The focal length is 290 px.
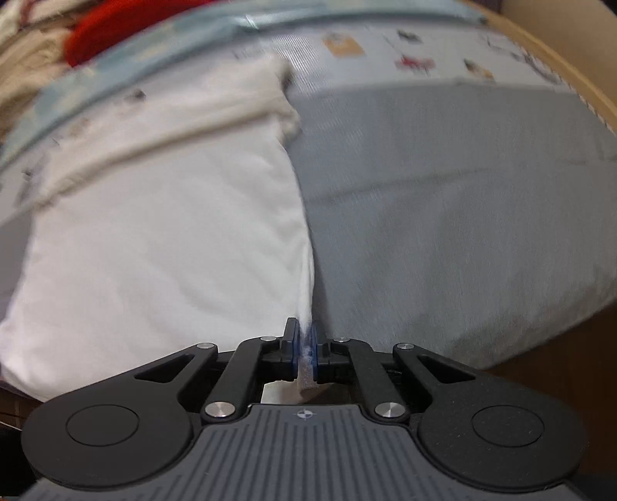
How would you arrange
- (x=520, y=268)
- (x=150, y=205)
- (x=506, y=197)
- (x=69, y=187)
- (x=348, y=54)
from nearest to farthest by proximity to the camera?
(x=520, y=268) → (x=506, y=197) → (x=150, y=205) → (x=69, y=187) → (x=348, y=54)

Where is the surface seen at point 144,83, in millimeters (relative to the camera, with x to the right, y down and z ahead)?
(-382, -414, 508)

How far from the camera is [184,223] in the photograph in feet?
0.880

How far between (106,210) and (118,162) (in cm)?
9.0

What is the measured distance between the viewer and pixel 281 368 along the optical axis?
93 mm

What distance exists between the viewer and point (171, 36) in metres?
0.586

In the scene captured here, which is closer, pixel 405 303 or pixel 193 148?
pixel 405 303

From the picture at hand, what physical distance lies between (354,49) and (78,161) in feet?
1.768

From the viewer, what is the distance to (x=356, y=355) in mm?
89

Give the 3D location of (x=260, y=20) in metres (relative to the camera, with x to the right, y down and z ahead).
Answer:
(-0.118, -0.610, 0.547)

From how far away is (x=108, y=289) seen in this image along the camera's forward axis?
24.2 centimetres

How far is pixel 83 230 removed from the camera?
287 mm

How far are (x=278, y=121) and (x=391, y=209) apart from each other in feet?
0.568

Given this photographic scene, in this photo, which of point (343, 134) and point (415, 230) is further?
point (343, 134)

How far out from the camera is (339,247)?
23.9 cm

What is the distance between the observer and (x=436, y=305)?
0.203 metres

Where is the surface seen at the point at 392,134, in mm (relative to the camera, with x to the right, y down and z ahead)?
(99, -143, 301)

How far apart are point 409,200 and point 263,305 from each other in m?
0.160

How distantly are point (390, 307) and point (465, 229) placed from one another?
10.4 centimetres

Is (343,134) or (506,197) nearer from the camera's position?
(506,197)

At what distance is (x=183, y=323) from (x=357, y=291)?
0.464ft

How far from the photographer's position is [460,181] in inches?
10.07

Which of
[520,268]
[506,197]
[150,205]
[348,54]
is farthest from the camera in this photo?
[348,54]
